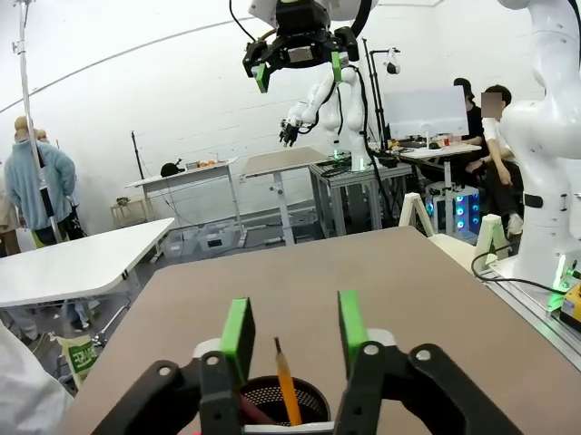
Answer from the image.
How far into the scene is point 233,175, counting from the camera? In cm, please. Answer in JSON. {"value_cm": 407.9}
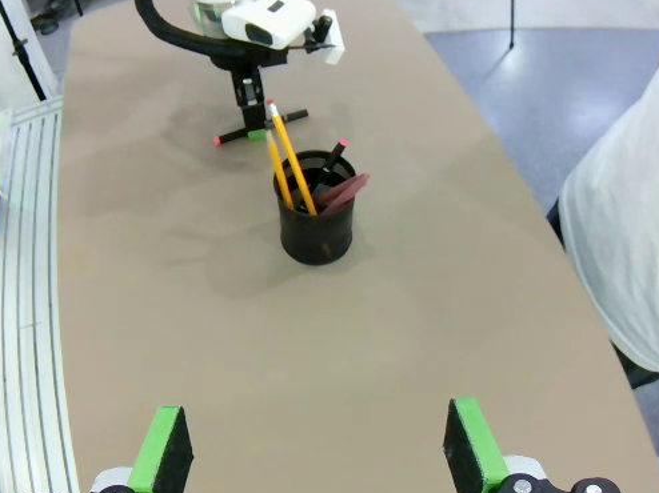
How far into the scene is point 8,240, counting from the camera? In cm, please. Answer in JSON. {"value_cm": 70.8}
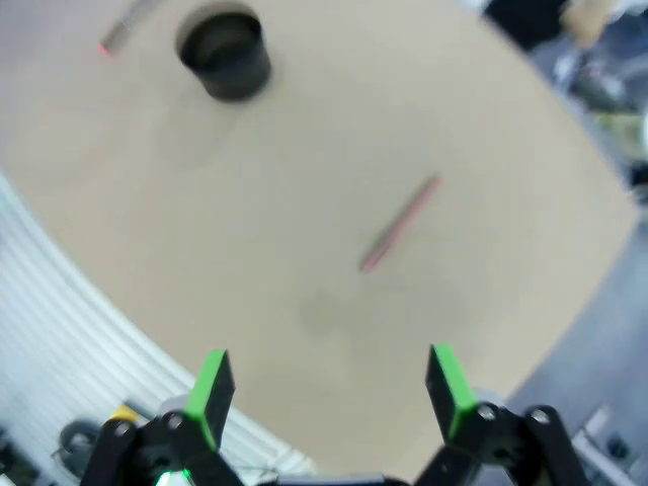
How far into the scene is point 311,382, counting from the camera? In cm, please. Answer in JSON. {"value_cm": 43.0}
